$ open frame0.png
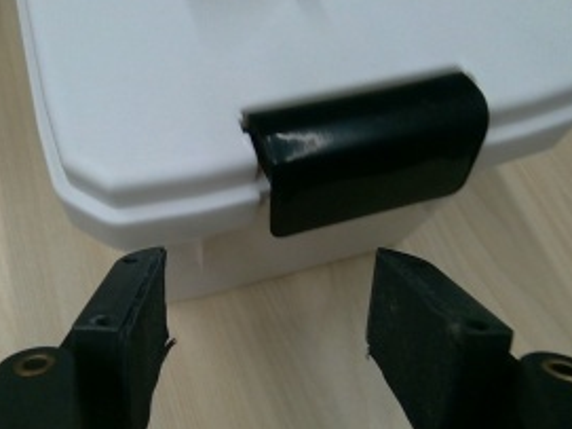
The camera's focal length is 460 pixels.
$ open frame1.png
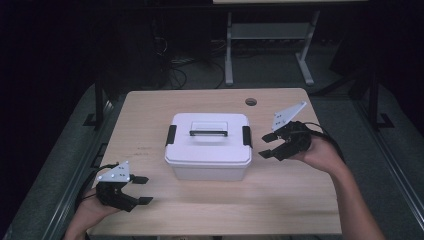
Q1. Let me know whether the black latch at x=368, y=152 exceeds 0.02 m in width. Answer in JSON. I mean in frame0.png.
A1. {"estimate": true}

